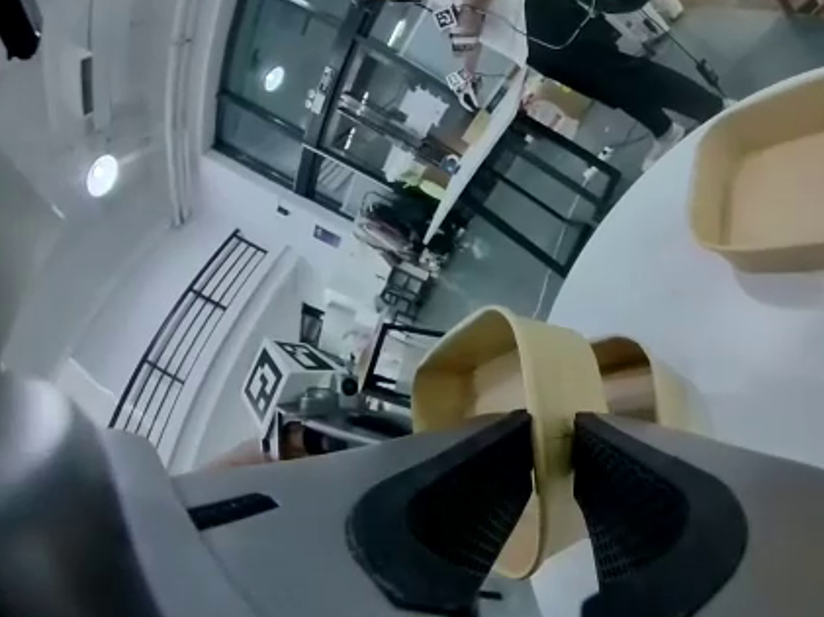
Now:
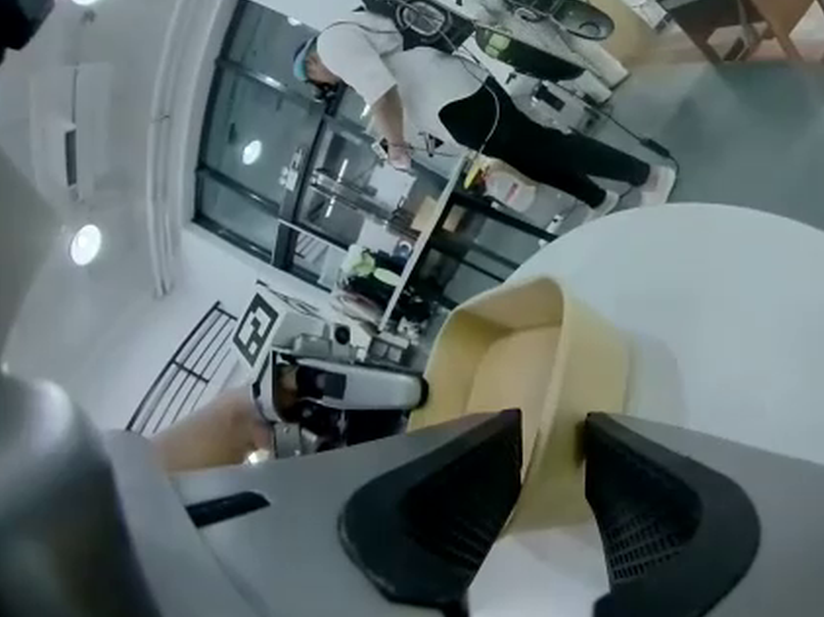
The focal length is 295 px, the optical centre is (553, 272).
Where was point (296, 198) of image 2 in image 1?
[322, 123]
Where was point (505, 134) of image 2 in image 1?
[576, 51]
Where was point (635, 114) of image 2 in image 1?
[696, 52]
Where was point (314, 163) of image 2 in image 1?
[342, 86]
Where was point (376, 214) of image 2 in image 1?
[405, 141]
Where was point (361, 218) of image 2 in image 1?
[388, 144]
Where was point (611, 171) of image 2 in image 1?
[679, 104]
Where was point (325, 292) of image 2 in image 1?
[348, 220]
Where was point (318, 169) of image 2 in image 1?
[346, 92]
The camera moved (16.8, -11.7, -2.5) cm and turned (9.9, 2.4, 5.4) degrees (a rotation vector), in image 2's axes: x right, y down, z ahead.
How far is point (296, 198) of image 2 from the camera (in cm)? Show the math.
Match in image 1: (322, 123)
Lens distortion: too large to triangulate
Estimated depth ≈ 318.4 cm
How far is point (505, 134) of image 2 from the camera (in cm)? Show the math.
Match in image 1: (576, 51)
Lens distortion: too large to triangulate
Estimated depth ≈ 100.7 cm
